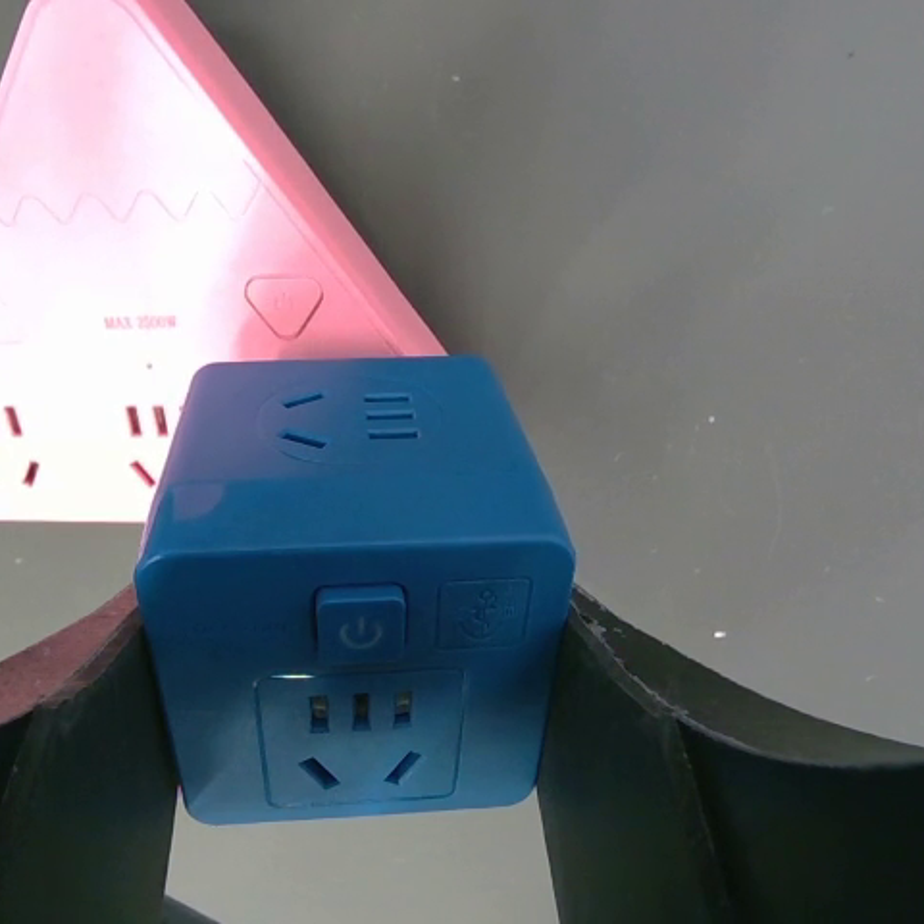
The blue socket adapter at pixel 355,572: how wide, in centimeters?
5.8 cm.
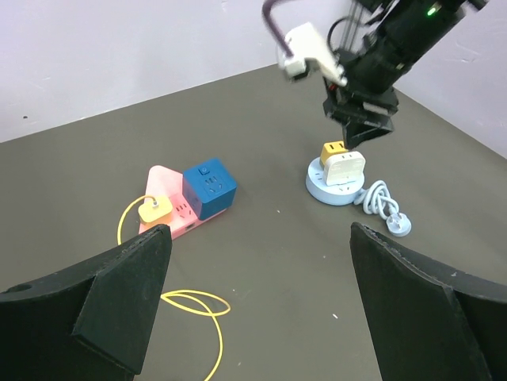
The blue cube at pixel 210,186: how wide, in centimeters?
7.7 cm.
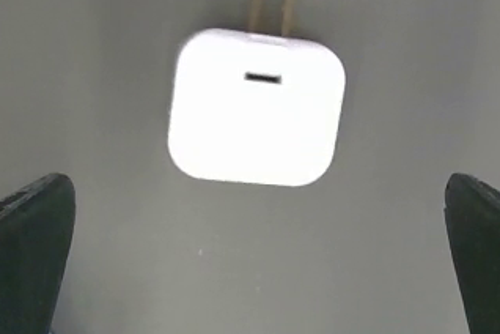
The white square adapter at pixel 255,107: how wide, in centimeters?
6.5 cm.
